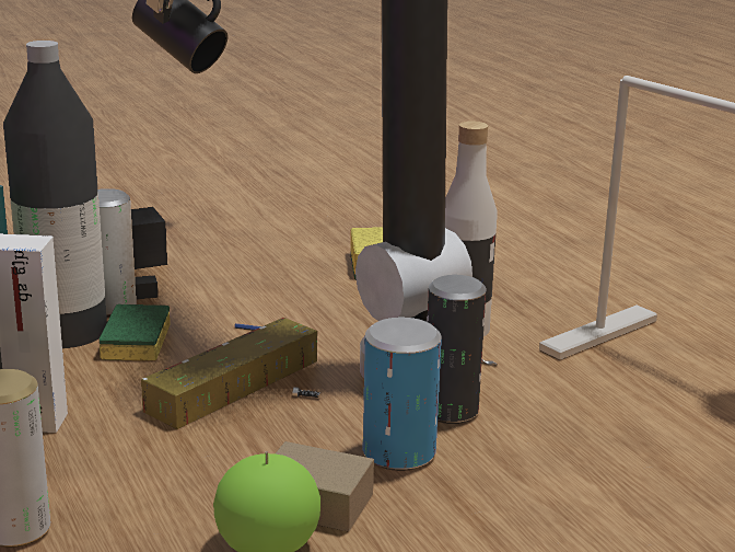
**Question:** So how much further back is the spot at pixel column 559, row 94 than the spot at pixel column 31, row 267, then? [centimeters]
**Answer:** 125.0

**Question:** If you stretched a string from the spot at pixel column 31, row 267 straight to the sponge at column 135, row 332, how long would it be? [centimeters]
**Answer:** 22.4

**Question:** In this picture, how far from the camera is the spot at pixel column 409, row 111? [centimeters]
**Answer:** 113.6

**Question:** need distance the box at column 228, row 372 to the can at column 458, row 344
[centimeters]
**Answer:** 22.4

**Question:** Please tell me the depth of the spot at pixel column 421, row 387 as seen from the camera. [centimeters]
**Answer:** 106.0

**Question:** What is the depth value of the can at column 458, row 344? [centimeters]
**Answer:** 113.4

